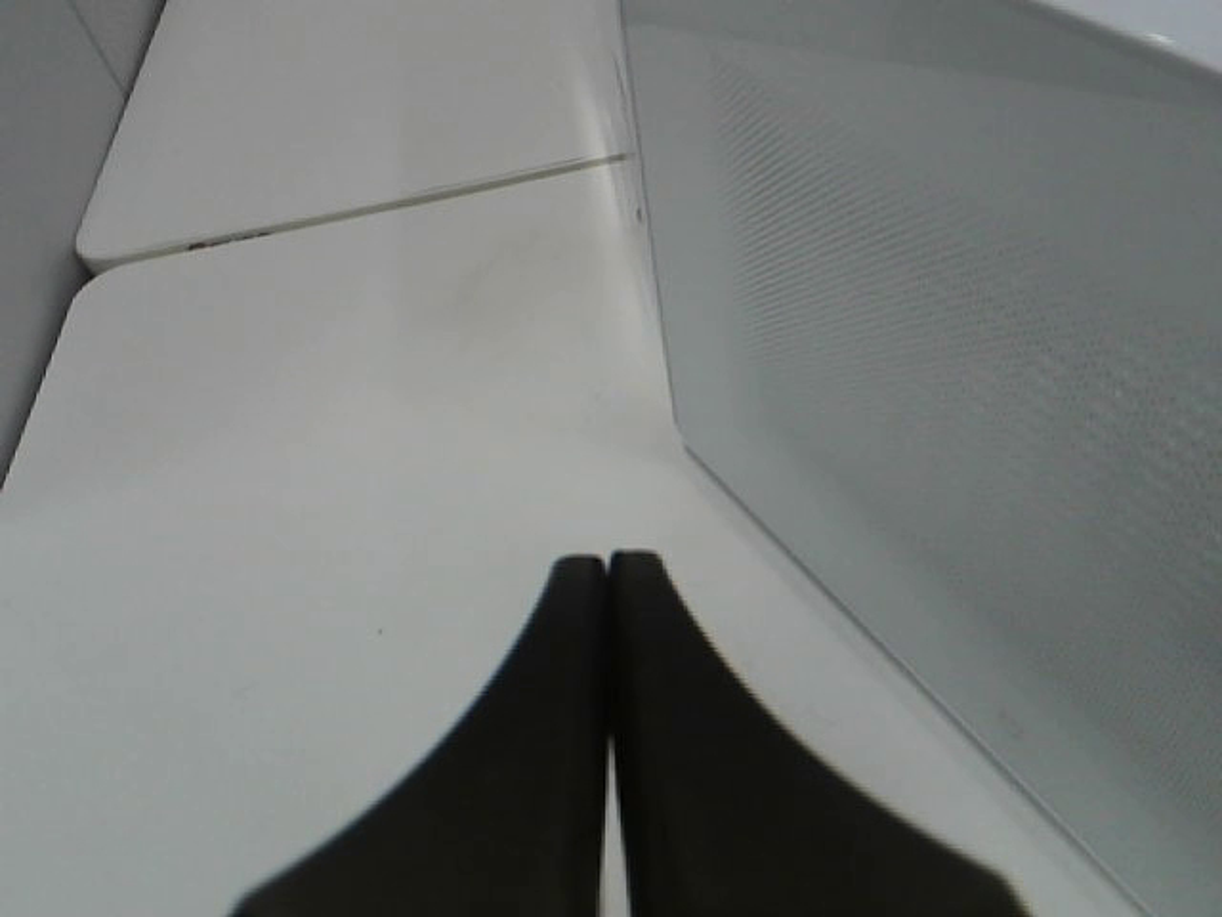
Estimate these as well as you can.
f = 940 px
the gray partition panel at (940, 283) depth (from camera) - 9 in
